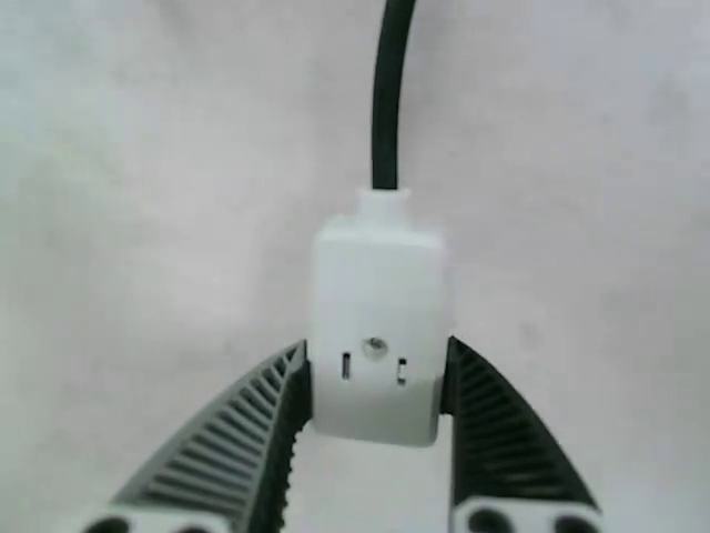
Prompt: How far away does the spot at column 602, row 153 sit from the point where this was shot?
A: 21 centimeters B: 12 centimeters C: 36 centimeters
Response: B: 12 centimeters

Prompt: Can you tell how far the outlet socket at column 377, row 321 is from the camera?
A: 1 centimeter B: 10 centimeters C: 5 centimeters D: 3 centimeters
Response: B: 10 centimeters

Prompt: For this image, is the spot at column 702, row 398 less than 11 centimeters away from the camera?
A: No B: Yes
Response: A: No

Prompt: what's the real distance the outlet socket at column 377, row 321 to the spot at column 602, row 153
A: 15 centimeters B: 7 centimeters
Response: B: 7 centimeters

